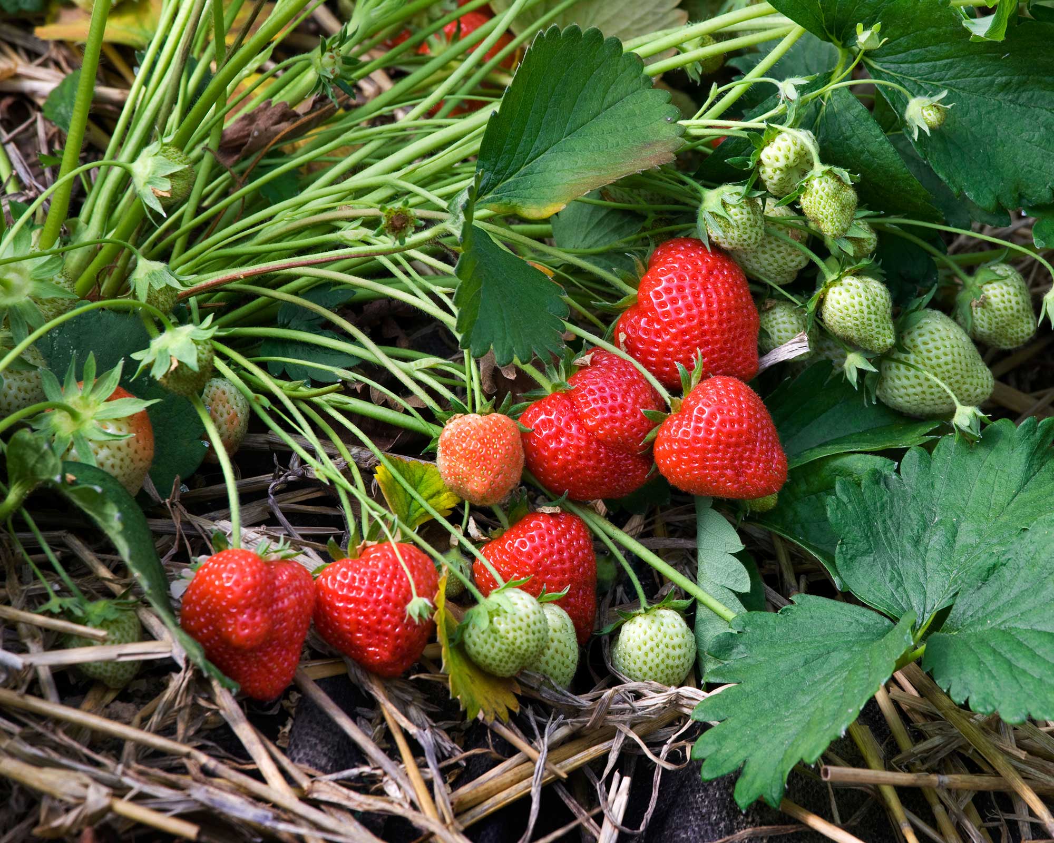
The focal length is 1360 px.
Query: Is the unripe green strawberry at (938, 360) more than 6 cm in width?
Result: No.
Query: Ignore everything else; how wide is the ripe red strawberry at (250, 617)? In centimeters, please.
Result: 3.2 cm.
Query: Does the partially ripe orange strawberry at (480, 456) surpass 1 cm in width?
Result: Yes.
Query: Could you tell me the width of the green stem at (649, 559)? In centimeters, please.
Result: 0.3 cm.
